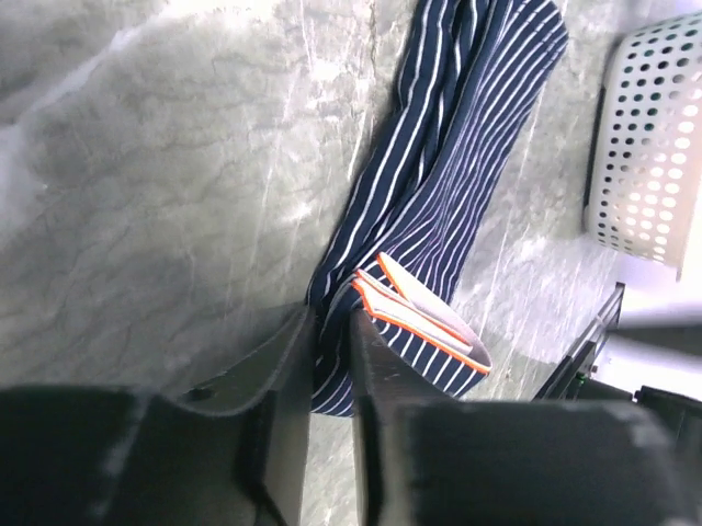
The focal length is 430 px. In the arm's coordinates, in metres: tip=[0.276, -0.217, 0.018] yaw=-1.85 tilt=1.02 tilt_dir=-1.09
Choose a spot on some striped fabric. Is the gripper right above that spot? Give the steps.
Striped fabric: at (480, 57)
Where the gripper would land: (332, 316)
Offset right in the image ~ 0.073 m
Offset up in the image ~ 0.093 m
Image right, in the arm's axes = (cos(yaw), sin(yaw)) = (cos(-1.85), sin(-1.85)) = (-0.276, -0.961)
Image up, in the arm's axes = (-sin(yaw), cos(yaw)) = (0.961, -0.276)
Move = offset right * image right + offset up * image up = 0.073 * (-0.276, -0.961) + 0.093 * (0.961, -0.276) = (0.069, -0.096) m
Target = tip + move = (0.276, -0.217) + (0.069, -0.096) = (0.345, -0.313) m
Length of the move = sqrt(0.069**2 + (-0.096)**2) = 0.118 m
Lined up (within 0.02 m)? 0.118 >= 0.02, so no
